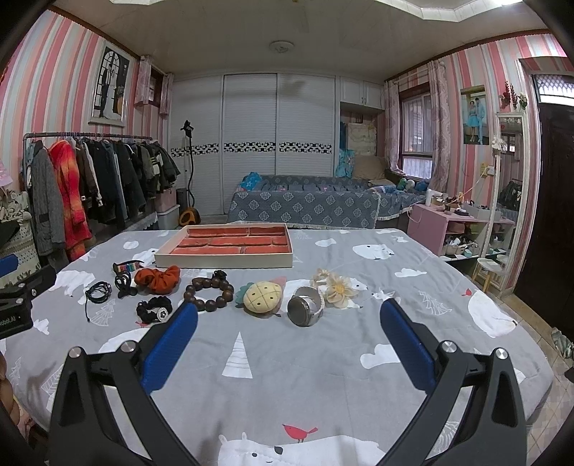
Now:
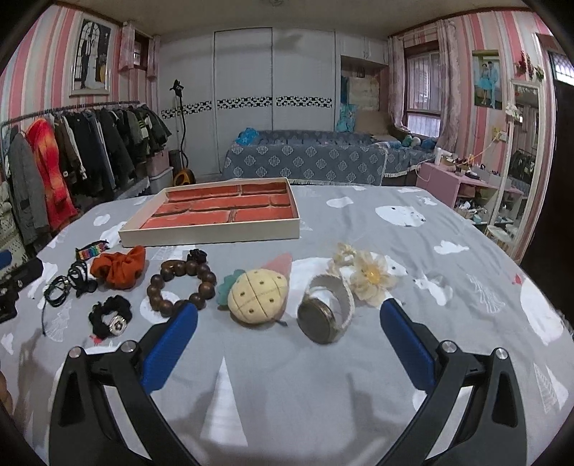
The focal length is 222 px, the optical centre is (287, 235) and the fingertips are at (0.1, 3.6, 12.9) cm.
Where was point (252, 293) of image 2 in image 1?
[260, 293]
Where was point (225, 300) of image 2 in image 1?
[241, 300]
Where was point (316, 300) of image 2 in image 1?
[299, 298]
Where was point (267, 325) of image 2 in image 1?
[268, 315]
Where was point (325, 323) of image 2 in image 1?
[303, 311]
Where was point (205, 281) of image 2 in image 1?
[226, 290]
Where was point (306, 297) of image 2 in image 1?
[293, 297]
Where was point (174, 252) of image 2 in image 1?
[200, 272]
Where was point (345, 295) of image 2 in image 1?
[319, 299]
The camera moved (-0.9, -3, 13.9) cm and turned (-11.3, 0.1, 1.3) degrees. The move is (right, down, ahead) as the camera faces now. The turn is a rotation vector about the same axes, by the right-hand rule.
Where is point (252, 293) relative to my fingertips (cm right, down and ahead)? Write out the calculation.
Same point in image 1: (260, 293)
Lens distortion: small
Without the rotation = (260, 293) rotated by (11.3, -0.1, -1.3) degrees = (261, 249)
Disparity in y = 249 - 293 = -44 px
Pixels from centre = 249 - 235 = 14 px
Depth = (focal length · move down - pixels from centre · move ahead) / disparity = (222 · (-3) - 14 · 13.9) / (-44) = (-666 - 194.6) / (-44) = -860.6 / (-44) = 19.6 cm
Right of the camera ≈ -3.2 cm
Down from the camera ≈ 5.3 cm
From the fingertips = (right, down, depth) - fingertips = (-3.2, 5.3, 19.6) - (0.1, 3.6, 12.9) = (-3.3, 1.7, 6.7) cm
Between the fingers? no
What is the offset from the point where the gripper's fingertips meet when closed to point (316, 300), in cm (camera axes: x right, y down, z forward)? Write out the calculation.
Same point in image 1: (299, 298)
Lens distortion: small
Without the rotation = (299, 298) rotated by (11.3, -0.1, -1.3) degrees = (299, 252)
Disparity in y = 252 - 300 = -48 px
Pixels from centre = 252 - 235 = 17 px
Depth = (focal length · move down - pixels from centre · move ahead) / disparity = (222 · (-3) - 17 · 13.9) / (-48) = (-666 - 236.3) / (-48) = -902.3 / (-48) = 18.8 cm
Right of the camera ≈ 2.6 cm
Down from the camera ≈ 5.8 cm
From the fingertips = (right, down, depth) - fingertips = (2.6, 5.8, 18.8) - (0.1, 3.6, 12.9) = (2.5, 2.2, 5.9) cm
Between the fingers? no
